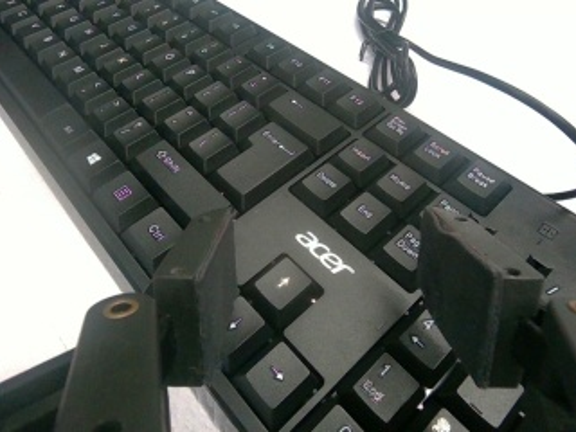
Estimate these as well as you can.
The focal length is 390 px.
Input: Which lies at a shorter distance from the camera: the acer logo located at (x=324, y=251) or the spot at pixel (x=434, y=112)?
Output: The acer logo located at (x=324, y=251).
Input: Which lies at a shorter distance from the camera: the spot at pixel (x=157, y=123) or the spot at pixel (x=551, y=279)?
Output: The spot at pixel (x=551, y=279).
Input: Which lies at a shorter distance from the camera: the spot at pixel (x=569, y=310) or the spot at pixel (x=461, y=137)?
Output: The spot at pixel (x=569, y=310).
Input: How far away does the spot at pixel (x=35, y=204) sit from the point where this was shot?
Output: 167 millimetres.
Input: distance camera the spot at pixel (x=162, y=132)
Output: 166 millimetres.
